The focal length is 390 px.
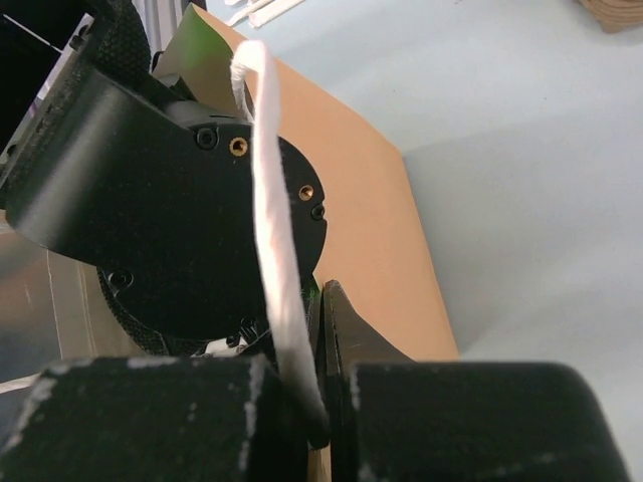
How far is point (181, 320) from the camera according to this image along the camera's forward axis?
105 millimetres

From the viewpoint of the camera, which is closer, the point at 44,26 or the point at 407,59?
the point at 44,26

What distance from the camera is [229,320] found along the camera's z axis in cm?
11.1

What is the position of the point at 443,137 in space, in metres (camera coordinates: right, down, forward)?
(0.122, -0.110, 0.405)

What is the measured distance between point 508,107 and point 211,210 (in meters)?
0.381

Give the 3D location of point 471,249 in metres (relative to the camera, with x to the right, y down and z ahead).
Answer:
(0.140, 0.006, 0.378)

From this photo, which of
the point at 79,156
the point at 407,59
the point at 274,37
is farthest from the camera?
the point at 274,37

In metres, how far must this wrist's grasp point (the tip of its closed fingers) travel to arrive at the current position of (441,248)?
0.265

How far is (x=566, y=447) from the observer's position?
0.097 feet

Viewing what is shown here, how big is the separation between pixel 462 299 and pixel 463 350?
48 millimetres

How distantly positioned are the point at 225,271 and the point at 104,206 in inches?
1.30

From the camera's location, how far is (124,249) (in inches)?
3.62

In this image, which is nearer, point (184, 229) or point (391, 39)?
point (184, 229)

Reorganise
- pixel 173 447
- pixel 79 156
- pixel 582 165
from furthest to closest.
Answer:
pixel 582 165, pixel 79 156, pixel 173 447

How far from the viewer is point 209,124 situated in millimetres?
91

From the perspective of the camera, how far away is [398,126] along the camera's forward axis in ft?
1.391

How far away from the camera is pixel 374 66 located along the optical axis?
44.5cm

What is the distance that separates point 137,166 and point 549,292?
0.362 metres

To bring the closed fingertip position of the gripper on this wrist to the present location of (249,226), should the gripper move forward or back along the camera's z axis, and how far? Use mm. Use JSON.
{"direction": "back", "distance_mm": 46}

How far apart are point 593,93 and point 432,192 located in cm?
17.2

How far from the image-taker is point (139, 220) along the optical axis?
0.092 meters

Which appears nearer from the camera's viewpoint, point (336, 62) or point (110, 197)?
point (110, 197)

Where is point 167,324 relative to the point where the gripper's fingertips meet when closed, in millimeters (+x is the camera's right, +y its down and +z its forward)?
(-41, 5, -46)

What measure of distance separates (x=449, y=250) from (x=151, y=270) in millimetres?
332

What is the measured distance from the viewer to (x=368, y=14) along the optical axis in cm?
46.0

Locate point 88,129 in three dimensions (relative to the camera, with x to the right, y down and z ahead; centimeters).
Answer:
(-5.2, -2.5, 8.6)

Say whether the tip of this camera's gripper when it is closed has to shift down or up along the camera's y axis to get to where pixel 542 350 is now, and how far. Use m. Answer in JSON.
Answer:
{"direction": "down", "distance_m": 0.078}
